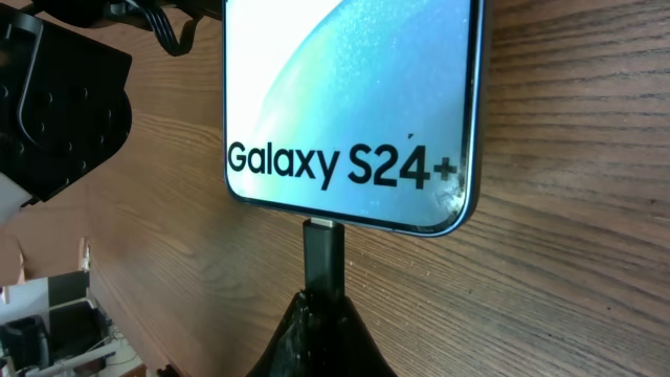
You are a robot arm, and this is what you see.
Q1. The point at (x=554, y=140) or the point at (x=370, y=161): which one is farther away from the camera?
A1. point at (x=554, y=140)

Q2. I'm trying to tell which is farther from the camera, the point at (x=32, y=246) or the point at (x=461, y=159).
A2. point at (x=32, y=246)

Q3. I'm trying to tell which is farther from the camera, the point at (x=82, y=239) or the point at (x=136, y=230).
A3. point at (x=82, y=239)

Q4. Can you measure the point at (x=82, y=239) to the point at (x=136, y=230)? In m, please.
A4. 0.322

